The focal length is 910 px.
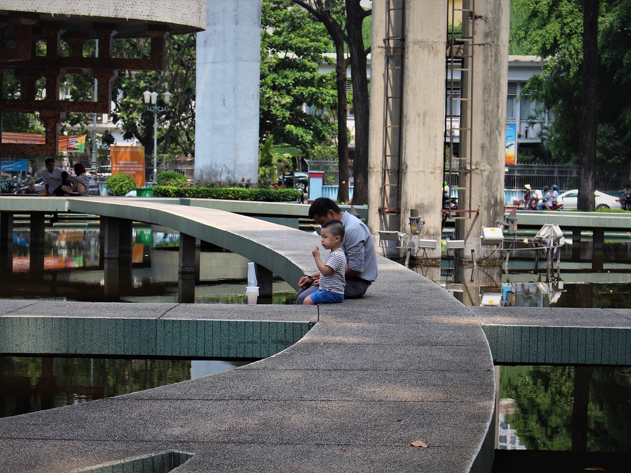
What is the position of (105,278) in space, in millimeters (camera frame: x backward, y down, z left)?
(-17727, 820, 4087)

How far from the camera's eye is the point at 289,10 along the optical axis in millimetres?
45552

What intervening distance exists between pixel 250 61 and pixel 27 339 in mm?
21755

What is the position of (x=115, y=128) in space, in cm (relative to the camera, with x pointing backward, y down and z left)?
(-5372, -634, 1180)

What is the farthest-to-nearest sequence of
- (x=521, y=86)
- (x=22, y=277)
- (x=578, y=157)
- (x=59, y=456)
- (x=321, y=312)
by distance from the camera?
1. (x=521, y=86)
2. (x=578, y=157)
3. (x=22, y=277)
4. (x=321, y=312)
5. (x=59, y=456)

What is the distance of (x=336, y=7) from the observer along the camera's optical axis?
43.5 metres

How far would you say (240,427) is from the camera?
469cm

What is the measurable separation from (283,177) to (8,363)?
1480 inches

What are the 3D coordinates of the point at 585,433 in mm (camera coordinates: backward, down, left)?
(-8001, 1740, -2382)

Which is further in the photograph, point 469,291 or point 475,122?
point 475,122

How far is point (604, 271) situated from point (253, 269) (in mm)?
10376

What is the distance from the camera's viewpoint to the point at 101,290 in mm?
15988

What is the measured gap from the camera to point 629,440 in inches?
304

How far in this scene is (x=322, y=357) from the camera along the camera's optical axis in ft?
20.6

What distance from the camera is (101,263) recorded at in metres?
20.3

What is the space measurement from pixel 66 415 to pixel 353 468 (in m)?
1.78

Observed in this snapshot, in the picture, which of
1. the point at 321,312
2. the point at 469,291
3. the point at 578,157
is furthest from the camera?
the point at 578,157

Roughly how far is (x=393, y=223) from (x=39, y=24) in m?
10.4

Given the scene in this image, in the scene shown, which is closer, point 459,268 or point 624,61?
point 459,268

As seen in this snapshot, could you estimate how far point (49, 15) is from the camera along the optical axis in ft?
66.9

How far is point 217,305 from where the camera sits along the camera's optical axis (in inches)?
331

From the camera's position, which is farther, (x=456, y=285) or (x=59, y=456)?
(x=456, y=285)

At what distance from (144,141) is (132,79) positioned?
3.27 m
